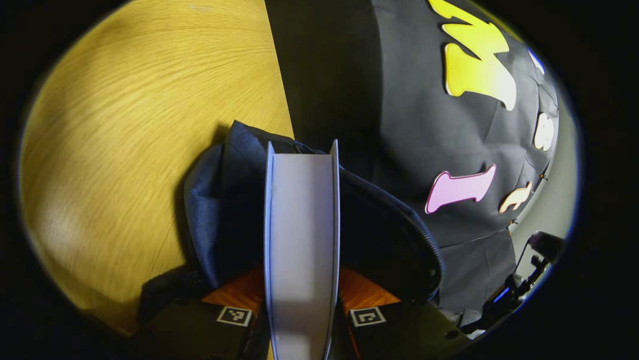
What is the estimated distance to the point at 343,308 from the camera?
7.0cm

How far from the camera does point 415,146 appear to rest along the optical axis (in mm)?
358

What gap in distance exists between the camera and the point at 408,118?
1.035ft

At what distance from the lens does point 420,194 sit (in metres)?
0.460

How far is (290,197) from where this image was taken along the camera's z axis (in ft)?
0.328

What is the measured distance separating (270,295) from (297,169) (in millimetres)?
84

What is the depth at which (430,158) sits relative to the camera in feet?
1.250

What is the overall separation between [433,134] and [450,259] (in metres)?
0.708

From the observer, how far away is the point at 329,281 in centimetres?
8.9

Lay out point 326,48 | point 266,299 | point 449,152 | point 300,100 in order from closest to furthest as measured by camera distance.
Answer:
1. point 266,299
2. point 326,48
3. point 300,100
4. point 449,152

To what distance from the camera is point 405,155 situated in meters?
0.373

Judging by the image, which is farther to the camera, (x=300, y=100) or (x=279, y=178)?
(x=300, y=100)

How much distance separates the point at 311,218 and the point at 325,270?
1.34 inches

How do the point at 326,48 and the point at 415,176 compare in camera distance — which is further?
the point at 415,176

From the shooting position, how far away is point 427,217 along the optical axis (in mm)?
543

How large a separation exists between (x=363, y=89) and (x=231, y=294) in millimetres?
340

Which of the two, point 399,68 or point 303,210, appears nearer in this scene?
point 303,210

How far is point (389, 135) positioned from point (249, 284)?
1.156ft

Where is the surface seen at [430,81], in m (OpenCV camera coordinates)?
(0.218, -0.215, 0.261)

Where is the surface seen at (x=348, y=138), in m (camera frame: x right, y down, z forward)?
(0.058, -0.091, 0.354)

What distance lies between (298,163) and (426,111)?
340mm

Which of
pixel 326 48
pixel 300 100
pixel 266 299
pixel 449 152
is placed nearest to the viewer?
pixel 266 299

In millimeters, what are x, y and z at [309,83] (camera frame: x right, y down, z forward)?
(-14, -184, 275)
